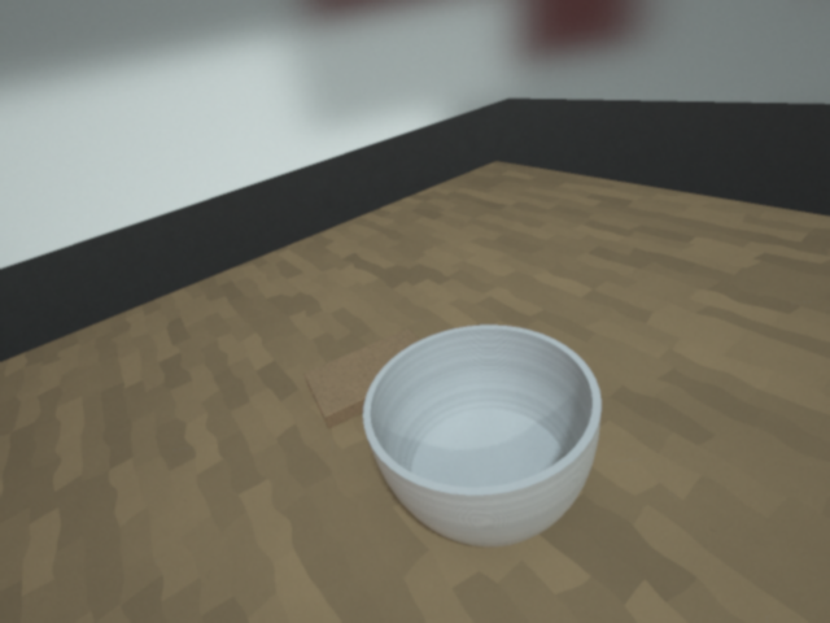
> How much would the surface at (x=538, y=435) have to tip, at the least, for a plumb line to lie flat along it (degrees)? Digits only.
89
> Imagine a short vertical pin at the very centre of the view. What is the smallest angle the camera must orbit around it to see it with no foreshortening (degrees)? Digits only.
32
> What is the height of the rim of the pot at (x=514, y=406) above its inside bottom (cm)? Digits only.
5
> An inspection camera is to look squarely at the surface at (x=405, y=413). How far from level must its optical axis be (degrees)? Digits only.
13
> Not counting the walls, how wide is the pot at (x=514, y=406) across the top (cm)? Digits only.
10
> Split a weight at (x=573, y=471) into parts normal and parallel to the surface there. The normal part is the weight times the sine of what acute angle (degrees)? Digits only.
1
